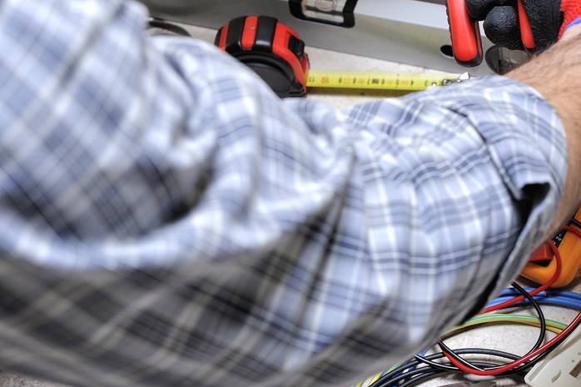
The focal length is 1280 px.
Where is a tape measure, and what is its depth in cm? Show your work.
Location: (295, 62)
Opposite edges: (215, 39), (467, 76)
Apparent span = √((467 − 215)² + (76 − 39)²) = 255 px
Physical span ≈ 18.3 cm
Distance from the camera = focal length × physical span / apparent span = 1280 × 18.3 / 255 = 91.9 cm
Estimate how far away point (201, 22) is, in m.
1.008
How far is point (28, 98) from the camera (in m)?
0.484
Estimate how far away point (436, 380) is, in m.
0.788
